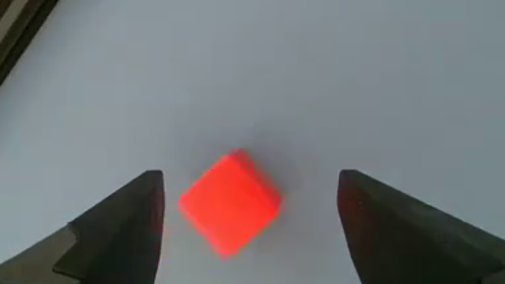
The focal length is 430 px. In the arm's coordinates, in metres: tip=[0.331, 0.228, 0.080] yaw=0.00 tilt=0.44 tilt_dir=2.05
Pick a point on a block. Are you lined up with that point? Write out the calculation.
Block: at (230, 204)
Where the gripper would land: (278, 165)
Gap right in the picture ≈ -0.017 m
Gap up in the picture ≈ -0.015 m
Picture right, in the arm's axes = (cos(yaw), sin(yaw)) = (cos(0.00), sin(0.00)) = (1.000, 0.000)
Picture up, in the arm's axes = (-sin(yaw), cos(yaw)) = (0.000, 1.000)
Move = gap right × picture right + gap up × picture up = -0.017 × (1.000, 0.000) + (-0.015) × (0.000, 1.000) = (-0.017, -0.015) m
Goal = tip + move = (0.331, 0.228) + (-0.017, -0.015) = (0.314, 0.213) m
Length of the move = √((-0.017)² + (-0.015)²) = 0.023 m
Lined up (within 0.02 m)? 0.023 ≥ 0.02, so no
